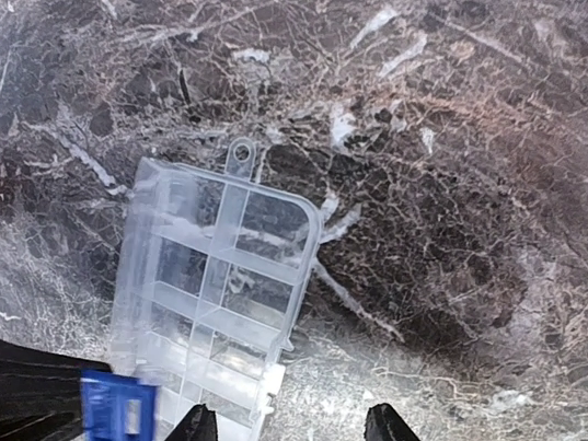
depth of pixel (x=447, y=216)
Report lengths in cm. 12.1 cm
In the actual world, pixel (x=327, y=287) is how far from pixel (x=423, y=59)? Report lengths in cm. 8.9 cm
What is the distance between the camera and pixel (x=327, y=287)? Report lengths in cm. 13.3 cm
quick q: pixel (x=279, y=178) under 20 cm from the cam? yep
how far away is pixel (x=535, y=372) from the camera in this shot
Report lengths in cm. 11.1 cm
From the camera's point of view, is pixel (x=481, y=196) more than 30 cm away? nope
